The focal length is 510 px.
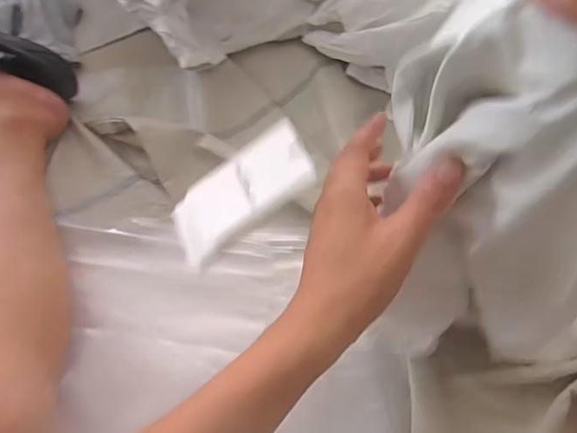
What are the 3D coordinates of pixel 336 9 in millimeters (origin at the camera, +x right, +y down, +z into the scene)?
(77, -329, 814)

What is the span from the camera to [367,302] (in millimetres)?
321

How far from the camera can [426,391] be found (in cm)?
65.4

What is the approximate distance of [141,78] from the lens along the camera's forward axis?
0.860 meters

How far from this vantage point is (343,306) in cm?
31.9

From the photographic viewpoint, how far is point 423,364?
662mm

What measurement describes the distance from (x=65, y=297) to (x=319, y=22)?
570mm

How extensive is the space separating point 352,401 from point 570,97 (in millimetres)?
520

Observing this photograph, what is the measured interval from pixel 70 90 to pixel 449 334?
67.1cm

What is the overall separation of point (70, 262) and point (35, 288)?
94mm

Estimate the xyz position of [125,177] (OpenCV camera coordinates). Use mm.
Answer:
(-241, -57, 750)

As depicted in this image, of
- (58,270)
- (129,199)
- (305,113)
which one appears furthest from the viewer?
(305,113)

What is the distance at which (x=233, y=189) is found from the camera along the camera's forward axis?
1.295 feet

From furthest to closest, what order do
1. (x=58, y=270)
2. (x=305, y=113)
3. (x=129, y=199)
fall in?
(x=305, y=113) → (x=129, y=199) → (x=58, y=270)

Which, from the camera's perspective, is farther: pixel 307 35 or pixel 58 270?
pixel 307 35

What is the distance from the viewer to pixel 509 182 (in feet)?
1.039

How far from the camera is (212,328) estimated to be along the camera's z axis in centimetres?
66.3

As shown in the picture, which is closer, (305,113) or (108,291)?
(108,291)

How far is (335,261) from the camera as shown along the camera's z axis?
334 mm

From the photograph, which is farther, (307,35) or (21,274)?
(307,35)

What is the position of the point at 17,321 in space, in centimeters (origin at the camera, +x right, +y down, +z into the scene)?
(-29.7, 11.5, 55.2)

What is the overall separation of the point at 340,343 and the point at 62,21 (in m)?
0.828

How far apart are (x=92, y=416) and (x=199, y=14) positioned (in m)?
0.617
